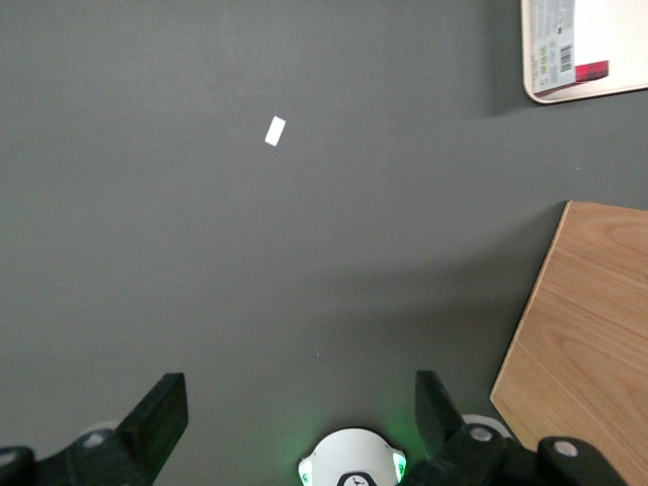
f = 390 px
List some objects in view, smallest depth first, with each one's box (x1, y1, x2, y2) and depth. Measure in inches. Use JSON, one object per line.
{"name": "white red box", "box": [522, 0, 611, 96], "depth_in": 18.5}
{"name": "wooden table", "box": [491, 201, 648, 486], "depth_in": 19.2}
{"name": "white paper piece", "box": [265, 116, 286, 147], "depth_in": 21.9}

